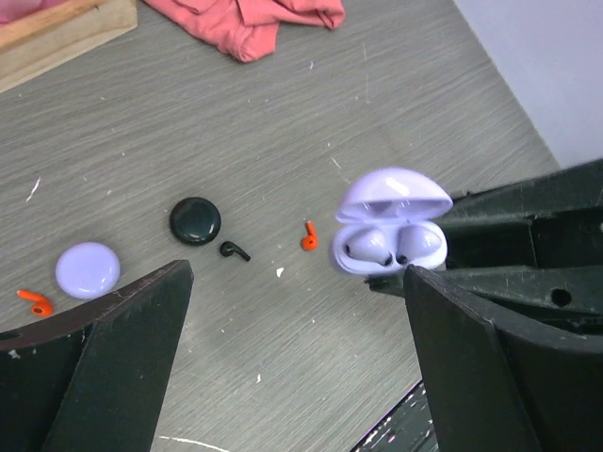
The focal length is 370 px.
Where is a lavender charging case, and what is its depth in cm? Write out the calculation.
Position in the image: (390, 200)
Edges: (386, 274), (398, 168)
Span in pixels = √((398 − 386)² + (274 − 168)²) = 107 px
True span ≈ 4.1 cm
Depth = focal length × true span ÷ span in pixels = 370 × 4.1 ÷ 107 = 14.2 cm
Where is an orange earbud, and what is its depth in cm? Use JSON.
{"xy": [311, 240], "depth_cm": 40.3}
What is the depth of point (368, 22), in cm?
53.1
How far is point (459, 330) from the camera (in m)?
0.098
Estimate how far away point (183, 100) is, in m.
0.400
